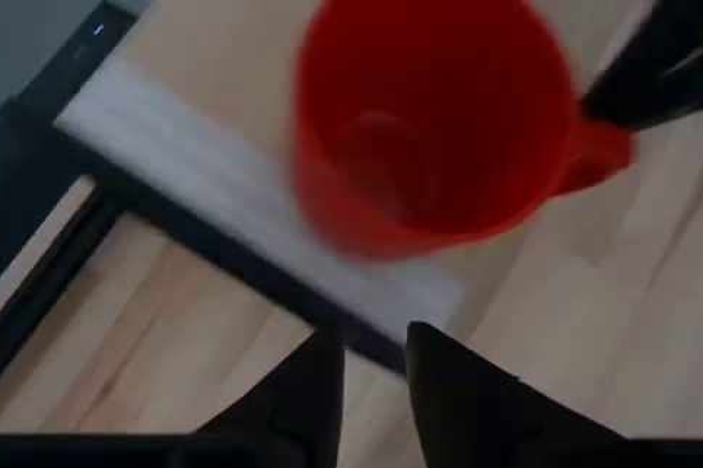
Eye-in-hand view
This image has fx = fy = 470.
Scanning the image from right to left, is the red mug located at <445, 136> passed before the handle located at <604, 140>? no
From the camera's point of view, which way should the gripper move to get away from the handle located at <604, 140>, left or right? left
